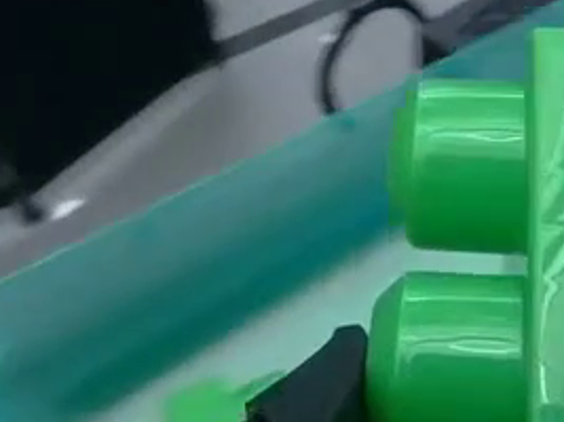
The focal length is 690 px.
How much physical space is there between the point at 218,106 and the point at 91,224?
1.256ft

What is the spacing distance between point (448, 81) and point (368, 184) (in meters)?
0.135

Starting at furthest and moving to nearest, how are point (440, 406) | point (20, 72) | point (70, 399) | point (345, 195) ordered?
point (20, 72)
point (345, 195)
point (70, 399)
point (440, 406)

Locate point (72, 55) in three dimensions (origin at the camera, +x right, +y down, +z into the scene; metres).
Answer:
(-0.363, -0.276, 1.353)

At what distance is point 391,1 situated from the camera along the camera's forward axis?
1.310 m

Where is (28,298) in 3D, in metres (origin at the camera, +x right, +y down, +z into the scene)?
(-0.061, 0.022, 0.183)

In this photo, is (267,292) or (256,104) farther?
(256,104)

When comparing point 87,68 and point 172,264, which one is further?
point 87,68

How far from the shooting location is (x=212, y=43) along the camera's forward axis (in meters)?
1.614

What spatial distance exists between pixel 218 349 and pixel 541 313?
0.165 metres

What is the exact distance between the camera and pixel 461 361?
0.262 ft

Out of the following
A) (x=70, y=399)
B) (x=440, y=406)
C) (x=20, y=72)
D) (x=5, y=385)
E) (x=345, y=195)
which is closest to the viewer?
(x=440, y=406)

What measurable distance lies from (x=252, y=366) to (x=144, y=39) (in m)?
1.319

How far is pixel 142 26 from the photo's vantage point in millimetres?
1440

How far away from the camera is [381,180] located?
0.234m

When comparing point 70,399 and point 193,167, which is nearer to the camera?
point 70,399

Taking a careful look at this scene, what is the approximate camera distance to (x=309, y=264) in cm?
23.6

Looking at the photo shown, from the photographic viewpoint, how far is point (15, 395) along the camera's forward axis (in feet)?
0.601

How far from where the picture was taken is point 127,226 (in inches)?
7.54

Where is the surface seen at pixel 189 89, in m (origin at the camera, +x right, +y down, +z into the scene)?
(-0.196, -0.269, 1.625)

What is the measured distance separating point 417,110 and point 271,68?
1583mm

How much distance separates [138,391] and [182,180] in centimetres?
124.5

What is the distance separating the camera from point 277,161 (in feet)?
0.681
